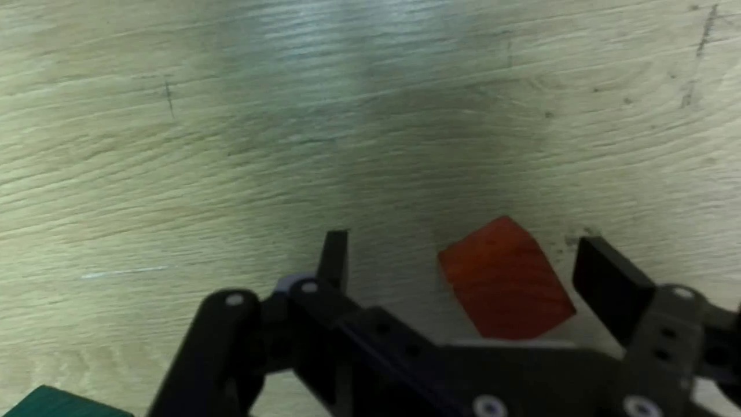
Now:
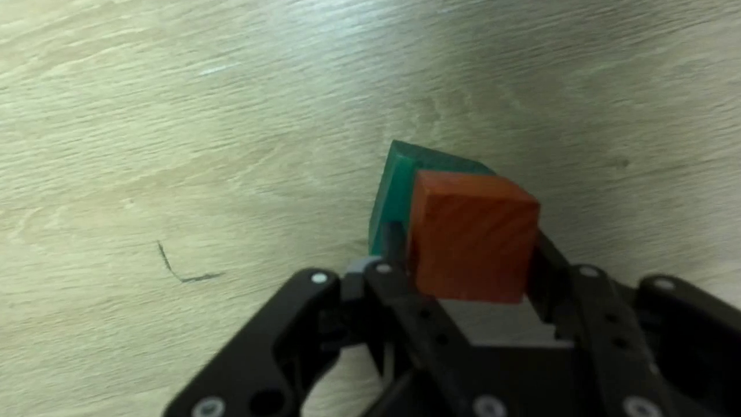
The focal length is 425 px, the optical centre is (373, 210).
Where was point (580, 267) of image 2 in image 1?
on the gripper
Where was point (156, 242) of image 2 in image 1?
out of view
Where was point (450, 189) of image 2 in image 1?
moved
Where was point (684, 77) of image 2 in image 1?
hidden
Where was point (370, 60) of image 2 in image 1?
[17, 311]
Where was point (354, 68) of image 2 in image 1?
[1, 316]
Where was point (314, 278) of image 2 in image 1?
on the gripper
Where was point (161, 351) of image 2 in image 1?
out of view
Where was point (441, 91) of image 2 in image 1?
[90, 346]
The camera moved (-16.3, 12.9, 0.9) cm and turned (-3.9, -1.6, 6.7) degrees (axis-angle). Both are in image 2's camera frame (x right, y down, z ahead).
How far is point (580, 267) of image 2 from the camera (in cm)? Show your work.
Match in image 1: it moves with the camera, so can't triangulate
Estimated depth ≈ 12.9 cm
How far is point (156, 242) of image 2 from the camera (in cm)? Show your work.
Match in image 1: out of view, so can't triangulate
Estimated depth ≈ 23.6 cm
